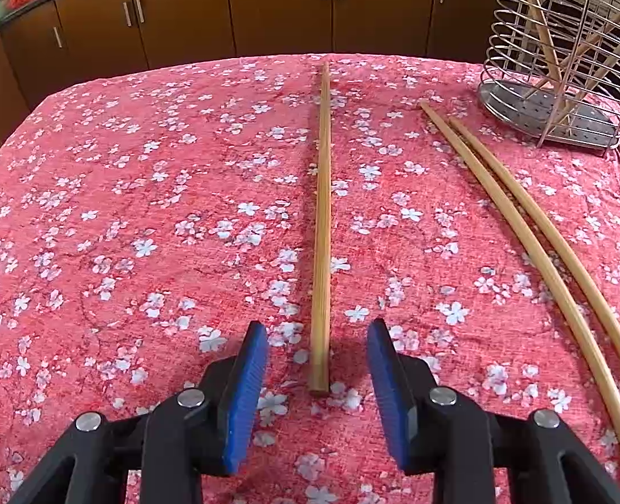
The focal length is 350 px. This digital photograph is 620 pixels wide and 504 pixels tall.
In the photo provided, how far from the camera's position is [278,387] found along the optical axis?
11.8cm

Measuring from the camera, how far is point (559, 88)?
17.5cm

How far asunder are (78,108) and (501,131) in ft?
1.180

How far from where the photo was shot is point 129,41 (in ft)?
3.583

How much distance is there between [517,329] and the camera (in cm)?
12.6

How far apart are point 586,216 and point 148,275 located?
243mm

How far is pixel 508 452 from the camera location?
64 millimetres

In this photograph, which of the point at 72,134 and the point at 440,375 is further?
the point at 72,134

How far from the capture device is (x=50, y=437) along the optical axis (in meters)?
0.099

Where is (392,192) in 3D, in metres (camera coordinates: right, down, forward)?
(0.043, -0.031, 0.177)

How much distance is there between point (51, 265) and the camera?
15.2 cm

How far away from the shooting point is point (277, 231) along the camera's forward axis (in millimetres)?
162

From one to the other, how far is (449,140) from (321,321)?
14.7cm

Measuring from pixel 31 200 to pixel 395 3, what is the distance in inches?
51.48

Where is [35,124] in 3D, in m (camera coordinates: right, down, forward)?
(-0.273, -0.123, 0.251)

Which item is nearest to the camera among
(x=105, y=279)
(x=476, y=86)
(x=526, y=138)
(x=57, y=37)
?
(x=105, y=279)

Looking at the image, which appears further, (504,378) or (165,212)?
(165,212)

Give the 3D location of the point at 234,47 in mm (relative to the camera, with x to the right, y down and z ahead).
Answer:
(-295, -784, 1168)

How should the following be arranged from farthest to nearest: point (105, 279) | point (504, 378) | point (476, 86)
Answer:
1. point (476, 86)
2. point (105, 279)
3. point (504, 378)

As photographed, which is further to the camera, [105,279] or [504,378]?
[105,279]

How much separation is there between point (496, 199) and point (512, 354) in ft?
0.281

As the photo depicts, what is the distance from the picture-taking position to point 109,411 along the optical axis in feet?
0.360

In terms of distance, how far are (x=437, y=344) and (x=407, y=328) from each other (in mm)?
14
